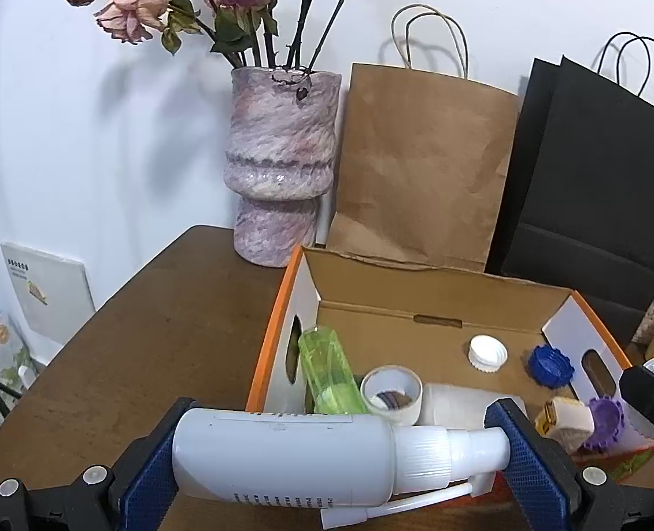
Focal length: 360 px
<question>Give a pixel on the white plastic spray bottle, and its distance along the optical axis in meters.</question>
<answer>(300, 461), 0.08 m</answer>
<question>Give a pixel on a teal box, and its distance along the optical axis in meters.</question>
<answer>I can't see the teal box here.</answer>
<question>Distance between pixel (60, 459) and pixel (299, 332) please
I need it in meters. No need to be exact. Use a full sentence.</question>
<answer>distance from pixel (60, 459) to pixel (299, 332) is roughly 0.22 m</answer>
<question>Can you see an orange cardboard box? True or false?</question>
<answer>true</answer>
